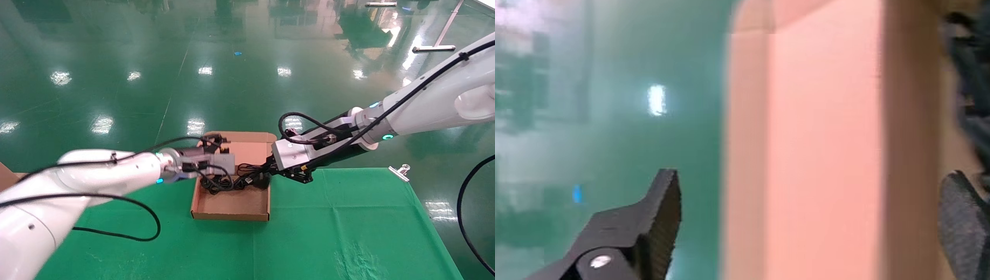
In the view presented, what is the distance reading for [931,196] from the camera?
31.7 centimetres

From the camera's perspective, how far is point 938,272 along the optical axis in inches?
12.43

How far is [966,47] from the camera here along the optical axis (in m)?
0.29

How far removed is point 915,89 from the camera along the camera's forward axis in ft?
1.04

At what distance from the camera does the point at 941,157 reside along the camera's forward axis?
1.046ft

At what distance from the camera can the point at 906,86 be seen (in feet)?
1.03

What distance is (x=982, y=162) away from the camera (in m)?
0.29

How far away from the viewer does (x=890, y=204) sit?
12.29 inches
